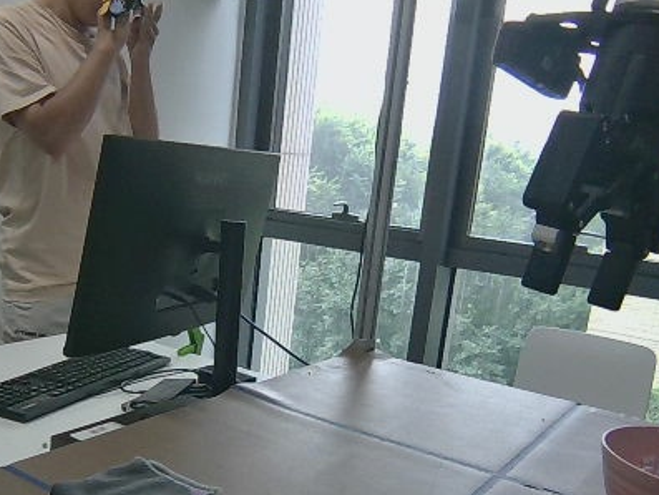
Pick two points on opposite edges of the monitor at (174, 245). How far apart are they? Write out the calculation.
Physical size ~ 31.4 cm
Endpoints: (157, 337), (193, 144)
Size in pixels = sqrt((193 - 157)**2 + (337 - 144)**2) = 196 px
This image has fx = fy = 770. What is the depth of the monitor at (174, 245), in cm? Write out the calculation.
Distance from the camera = focal length * physical size / size in pixels = 770 * 31.4 / 196 = 123.4 cm
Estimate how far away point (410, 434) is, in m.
1.030
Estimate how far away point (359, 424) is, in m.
1.049
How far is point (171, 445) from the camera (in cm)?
91.7
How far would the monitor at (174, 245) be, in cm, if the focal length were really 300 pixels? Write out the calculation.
Distance from the camera = focal length * physical size / size in pixels = 300 * 31.4 / 196 = 48.1 cm
